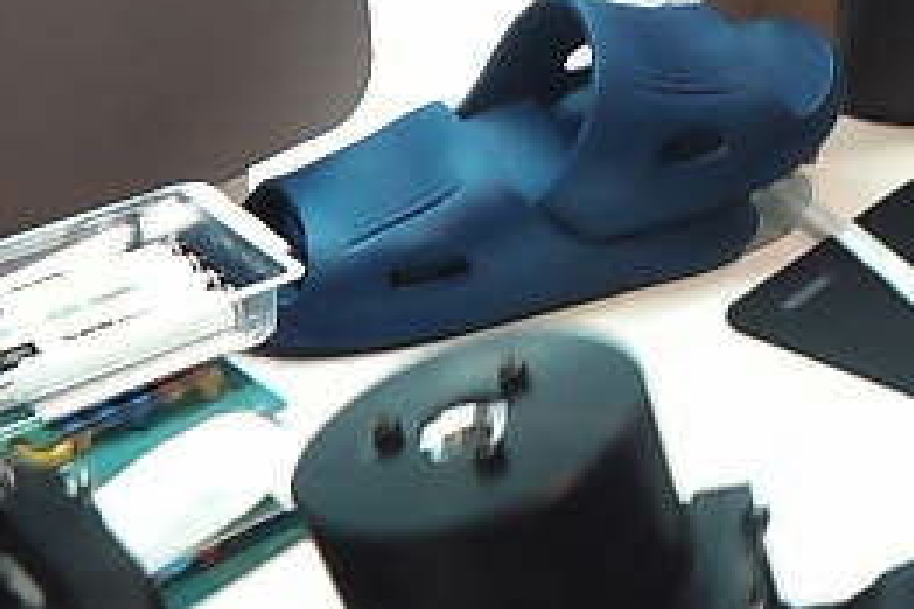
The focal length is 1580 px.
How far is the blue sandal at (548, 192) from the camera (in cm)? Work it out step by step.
Real span ≈ 13.1 cm
Edges: (508, 32), (576, 300)
Apparent span = √((576 − 508)² + (300 − 32)²) = 276 px
Depth = focal length × real span ÷ apparent span = 1580 × 13.1 ÷ 276 = 75.0 cm
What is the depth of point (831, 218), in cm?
77.6
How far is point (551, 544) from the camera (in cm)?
24.0
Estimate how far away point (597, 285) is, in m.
0.730
